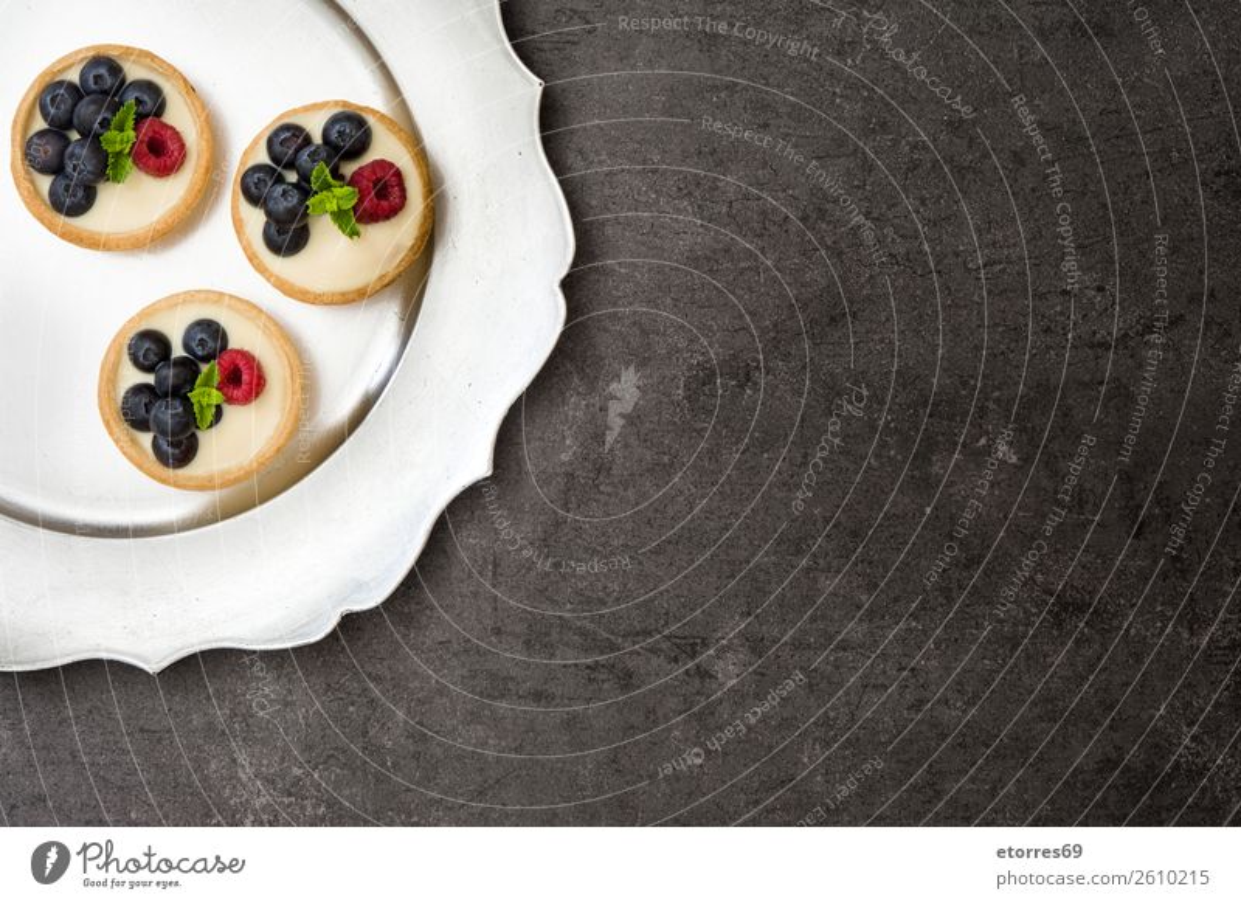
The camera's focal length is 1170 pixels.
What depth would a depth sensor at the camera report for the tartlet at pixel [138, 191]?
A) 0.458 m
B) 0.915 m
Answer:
A) 0.458 m
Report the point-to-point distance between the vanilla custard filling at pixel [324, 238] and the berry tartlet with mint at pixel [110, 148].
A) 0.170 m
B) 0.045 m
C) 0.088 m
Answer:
C) 0.088 m
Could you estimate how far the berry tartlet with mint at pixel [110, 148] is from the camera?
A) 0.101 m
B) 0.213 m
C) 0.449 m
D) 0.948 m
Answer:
C) 0.449 m
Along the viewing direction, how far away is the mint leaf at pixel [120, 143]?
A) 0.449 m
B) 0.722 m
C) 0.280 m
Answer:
A) 0.449 m
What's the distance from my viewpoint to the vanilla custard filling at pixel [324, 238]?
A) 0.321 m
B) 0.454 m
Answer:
B) 0.454 m
